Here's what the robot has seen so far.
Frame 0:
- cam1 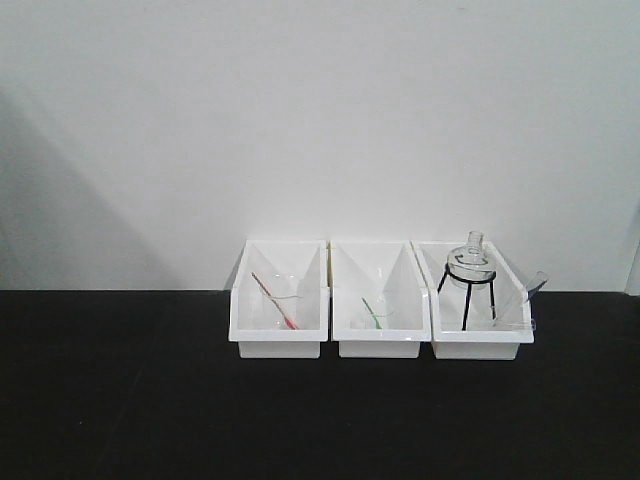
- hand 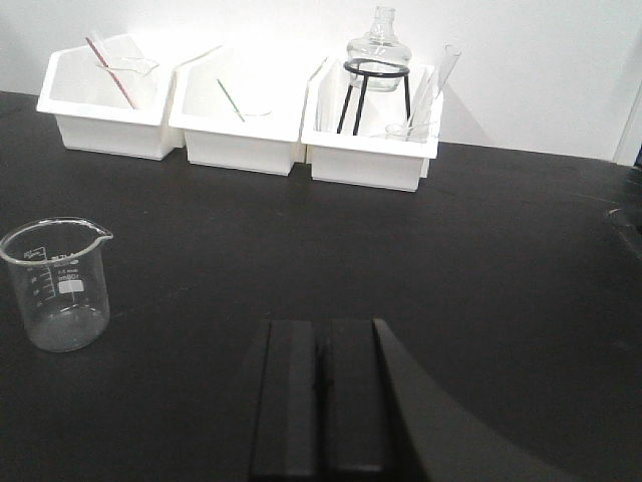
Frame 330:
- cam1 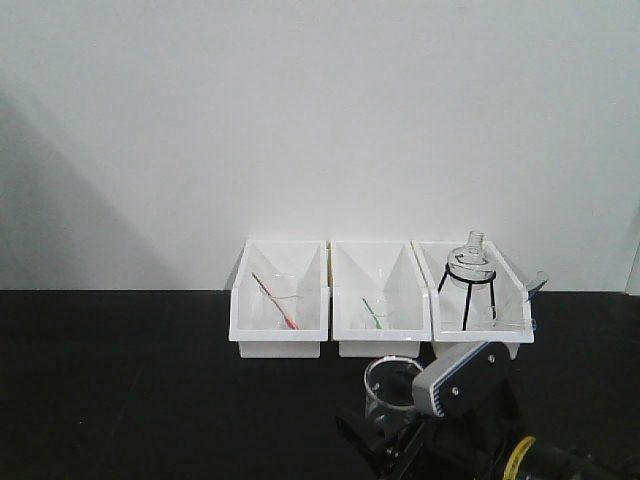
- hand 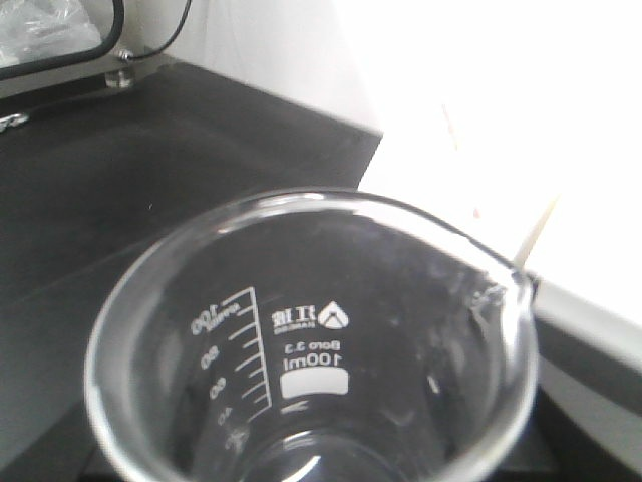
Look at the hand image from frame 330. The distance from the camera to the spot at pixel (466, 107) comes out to forty-six centimetres.
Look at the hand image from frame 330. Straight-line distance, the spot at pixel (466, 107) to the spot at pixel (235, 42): fifty-one centimetres.
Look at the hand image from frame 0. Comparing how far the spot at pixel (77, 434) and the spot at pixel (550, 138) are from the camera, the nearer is the spot at pixel (77, 434).
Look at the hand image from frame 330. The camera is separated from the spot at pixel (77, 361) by thirty-seven centimetres.
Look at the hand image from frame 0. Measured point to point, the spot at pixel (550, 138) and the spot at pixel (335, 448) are eighty-three centimetres apart.
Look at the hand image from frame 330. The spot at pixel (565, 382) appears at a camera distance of nine centimetres.
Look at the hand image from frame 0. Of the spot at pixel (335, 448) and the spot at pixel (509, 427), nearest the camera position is the spot at pixel (335, 448).
